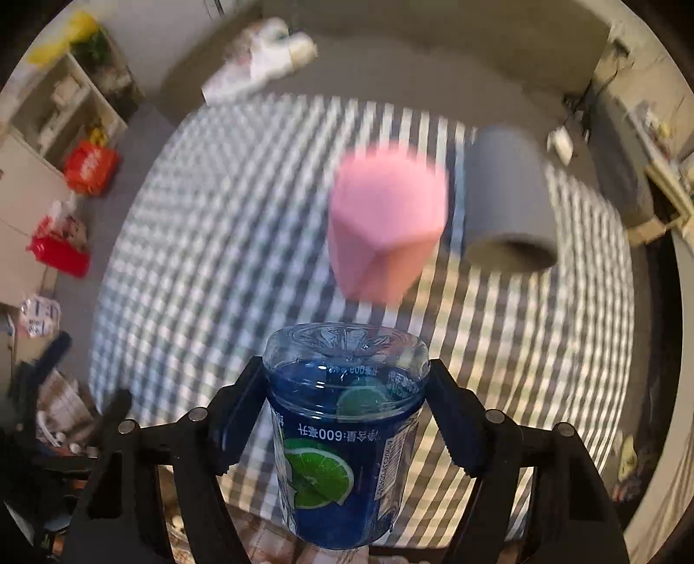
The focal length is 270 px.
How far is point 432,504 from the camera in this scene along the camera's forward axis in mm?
156

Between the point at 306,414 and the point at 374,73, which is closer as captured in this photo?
the point at 306,414

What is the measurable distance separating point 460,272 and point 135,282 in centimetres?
29.9

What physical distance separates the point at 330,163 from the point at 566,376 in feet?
0.956

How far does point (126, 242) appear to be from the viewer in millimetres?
214

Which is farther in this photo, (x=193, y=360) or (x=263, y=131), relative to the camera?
(x=263, y=131)

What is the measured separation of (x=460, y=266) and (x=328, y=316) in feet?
0.360

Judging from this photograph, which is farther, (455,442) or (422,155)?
(422,155)

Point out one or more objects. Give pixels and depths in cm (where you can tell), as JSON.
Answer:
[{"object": "grey cup", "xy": [508, 195], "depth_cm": 13.9}, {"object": "clear blue plastic cup", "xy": [343, 434]}]

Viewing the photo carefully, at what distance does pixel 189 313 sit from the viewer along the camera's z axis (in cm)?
19.7

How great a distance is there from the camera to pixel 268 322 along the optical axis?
194 mm

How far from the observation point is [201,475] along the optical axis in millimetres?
51

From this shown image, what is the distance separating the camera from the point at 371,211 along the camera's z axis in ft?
0.353

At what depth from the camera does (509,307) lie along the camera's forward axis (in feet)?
0.617

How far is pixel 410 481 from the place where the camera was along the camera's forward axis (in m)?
0.163

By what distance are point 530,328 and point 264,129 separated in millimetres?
315

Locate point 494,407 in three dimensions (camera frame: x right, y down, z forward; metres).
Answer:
(0.115, 0.090, 0.171)

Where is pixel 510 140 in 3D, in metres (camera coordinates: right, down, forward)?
(0.130, -0.120, 0.158)
